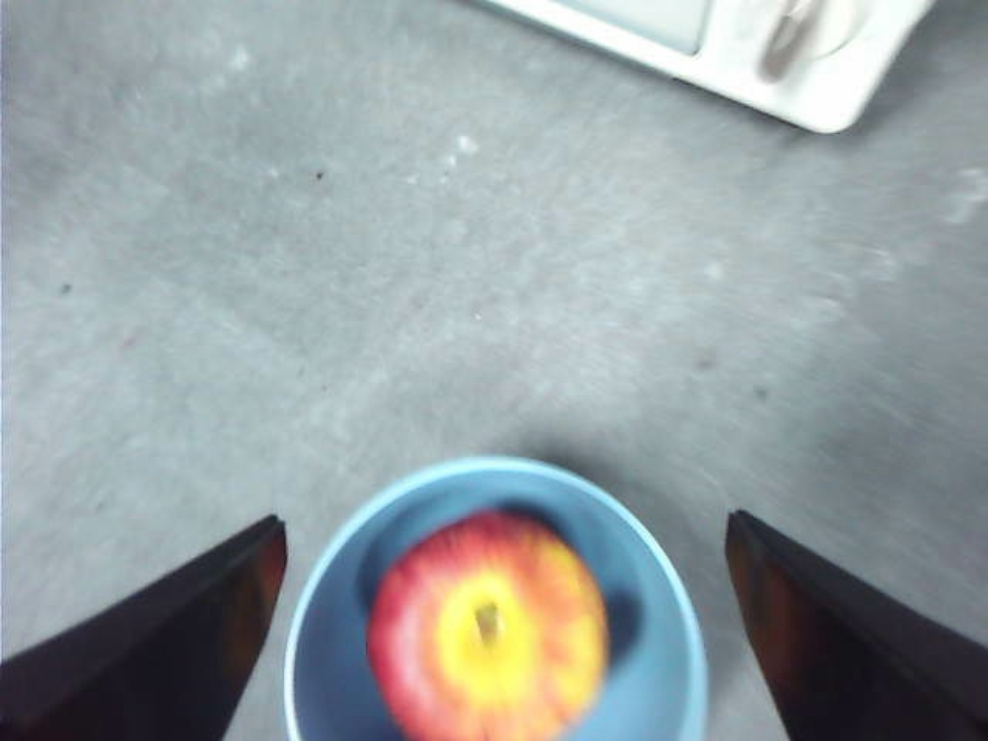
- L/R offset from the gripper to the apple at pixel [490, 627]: Left by 0.5cm
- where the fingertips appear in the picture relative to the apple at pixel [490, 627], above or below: Above
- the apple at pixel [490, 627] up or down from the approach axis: Down
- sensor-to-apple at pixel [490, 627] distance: 19.6cm
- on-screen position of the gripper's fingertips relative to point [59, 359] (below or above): Below
